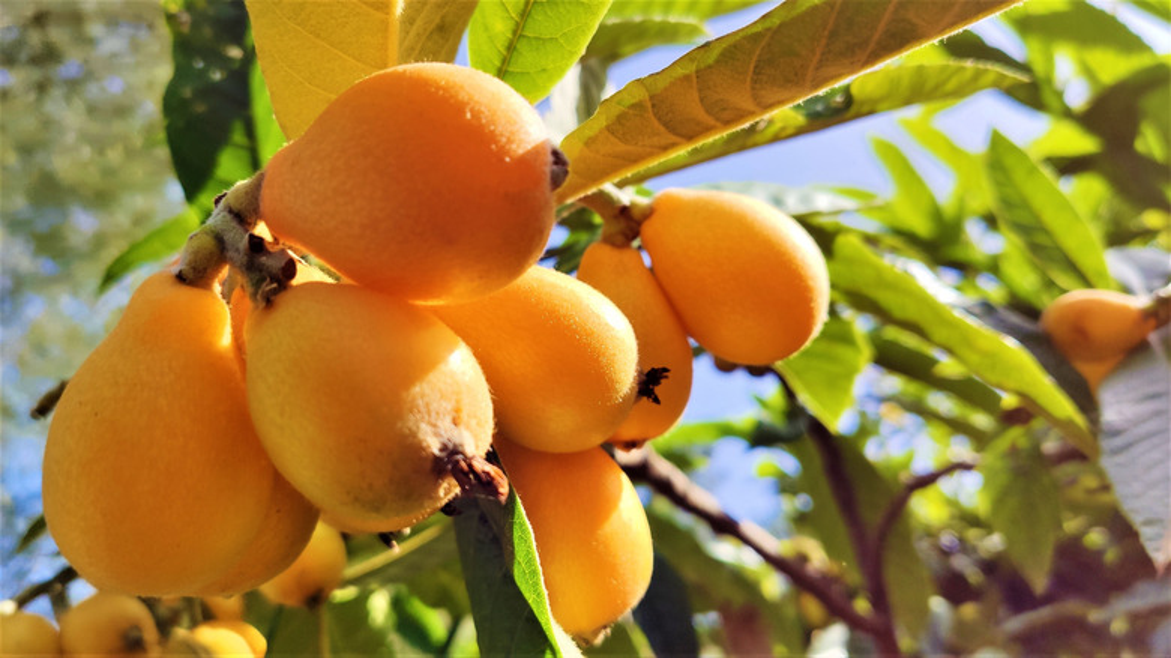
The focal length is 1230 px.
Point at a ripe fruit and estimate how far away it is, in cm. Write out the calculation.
Pixel: (158, 449)
Edge pixels: (140, 594), (173, 278)
Size in the image = √((173 − 140)² + (594 − 278)²) = 318 px
Physical size ≈ 4.6 cm
Depth = focal length × physical size ÷ size in the image = 1230 × 4.6 ÷ 318 = 17.8 cm
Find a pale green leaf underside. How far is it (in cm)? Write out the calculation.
Pixel: (853, 107)
Edge pixels: (619, 182), (1018, 74)
Size in the image = √((1018 − 619)² + (182 − 74)²) = 413 px
Physical size ≈ 9.5 cm
Depth = focal length × physical size ÷ size in the image = 1230 × 9.5 ÷ 413 = 28.3 cm
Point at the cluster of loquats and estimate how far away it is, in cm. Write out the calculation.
Pixel: (404, 358)
Edge pixels: (44, 478), (800, 232)
Size in the image = √((800 − 44)² + (478 − 232)²) = 795 px
Physical size ≈ 11.8 cm
Depth = focal length × physical size ÷ size in the image = 1230 × 11.8 ÷ 795 = 18.3 cm
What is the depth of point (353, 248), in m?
0.178
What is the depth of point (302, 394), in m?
0.172
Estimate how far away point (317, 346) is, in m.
0.173
